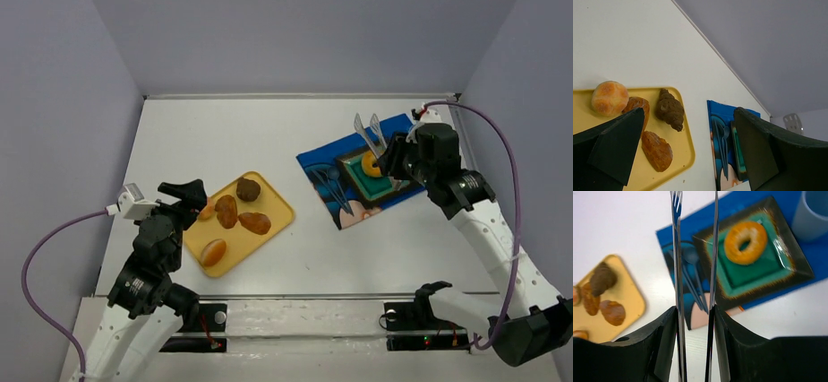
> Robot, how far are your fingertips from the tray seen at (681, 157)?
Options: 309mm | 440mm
309mm
